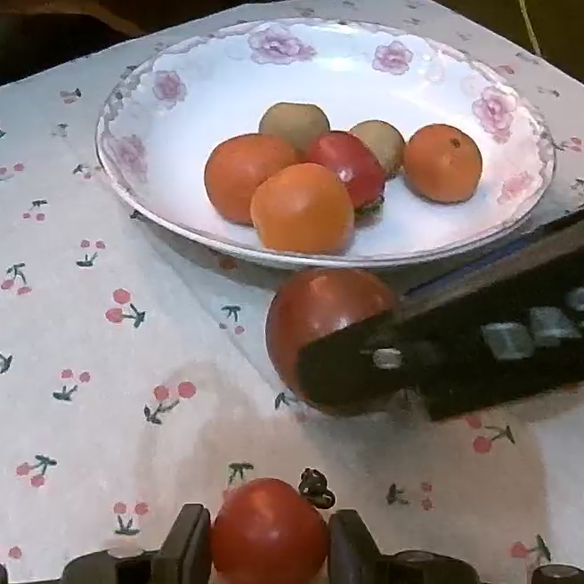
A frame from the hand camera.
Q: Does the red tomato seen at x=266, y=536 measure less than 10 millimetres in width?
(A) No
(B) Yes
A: (A)
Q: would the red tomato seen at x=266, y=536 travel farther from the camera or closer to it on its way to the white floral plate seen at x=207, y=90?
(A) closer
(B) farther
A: (B)
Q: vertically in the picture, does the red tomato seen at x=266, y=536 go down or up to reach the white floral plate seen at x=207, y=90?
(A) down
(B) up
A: (B)
